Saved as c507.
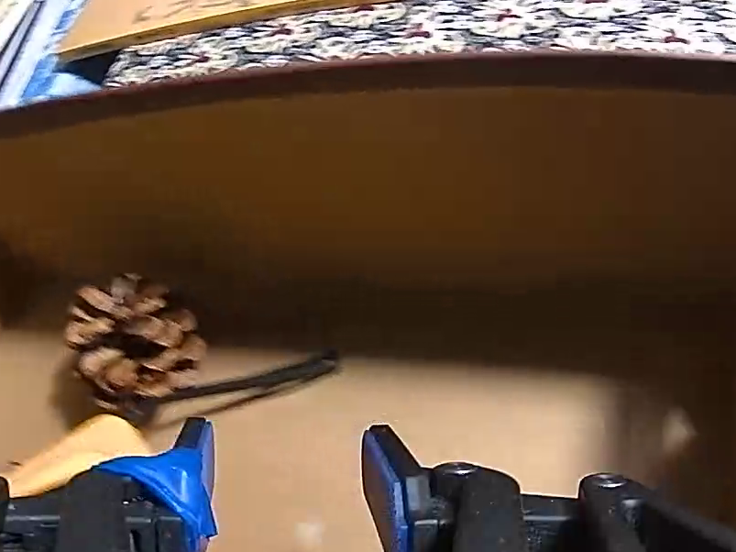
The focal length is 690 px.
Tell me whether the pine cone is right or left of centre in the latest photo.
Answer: Left.
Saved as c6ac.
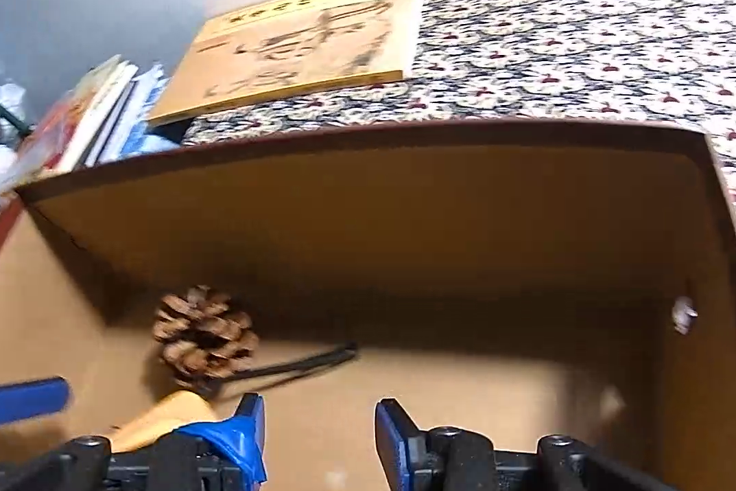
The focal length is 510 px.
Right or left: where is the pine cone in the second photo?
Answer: Left.
